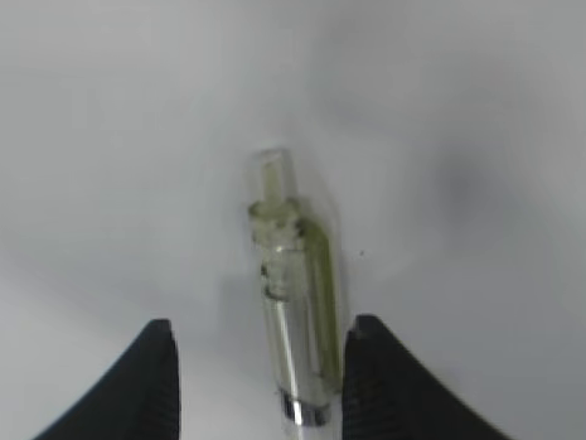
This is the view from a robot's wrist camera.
Estimate the distance between the camera and point [24, 293].
=> 147 millimeters.
Range to the pen near [299, 381]?
=> 139 millimeters.
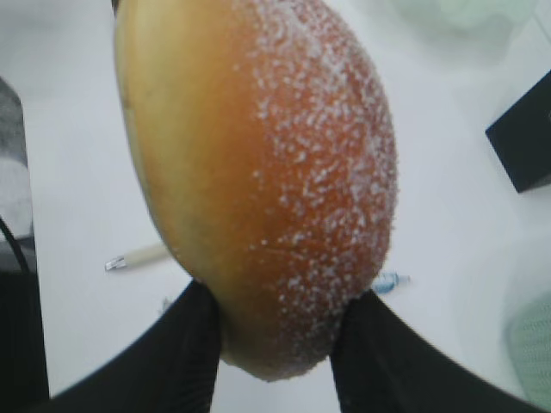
Estimate the distance between the camera and the bread near [257, 171].
=> 78 millimeters.
Range to point [123, 242]?
=> 348 millimeters.
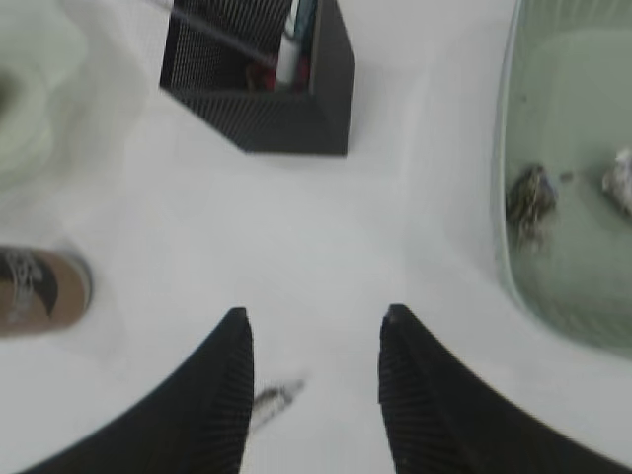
Estimate the distance between the camera and point [564, 158].
=> 281 millimeters.
Range to the pen holder near [267, 109]?
=> 232 millimeters.
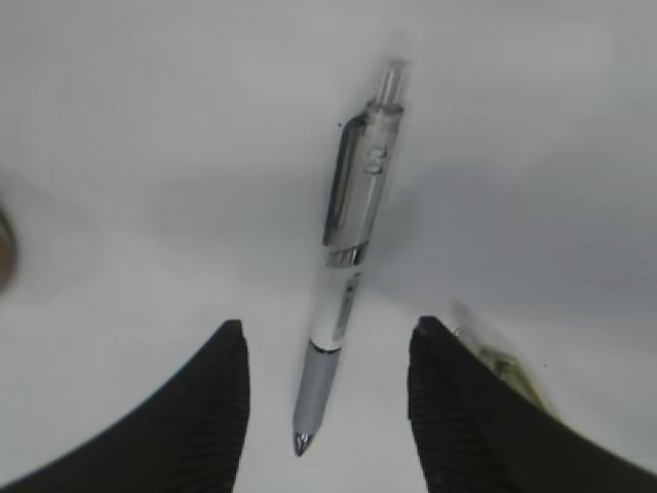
Estimate the distance between the camera and the grey pen near [345, 272].
=> 157 millimeters.
Range to the yellow-green pen near [501, 364]?
=> 166 millimeters.
